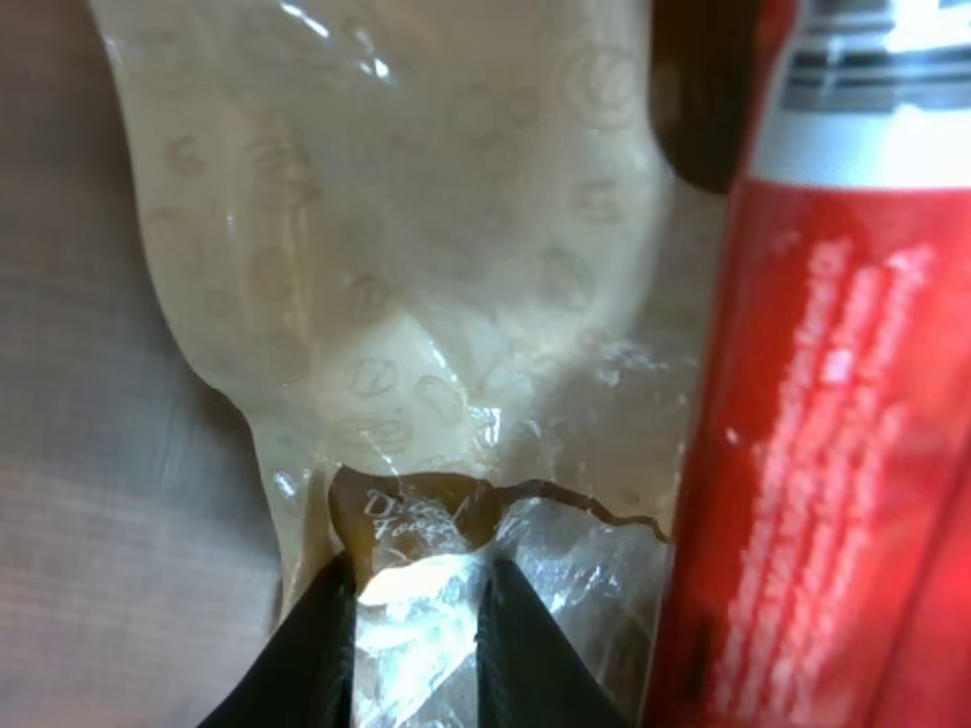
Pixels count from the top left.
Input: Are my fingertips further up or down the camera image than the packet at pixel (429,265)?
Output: Down.
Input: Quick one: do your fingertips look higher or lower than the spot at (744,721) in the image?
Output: Higher.
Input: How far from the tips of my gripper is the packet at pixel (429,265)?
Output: 5.1 cm.
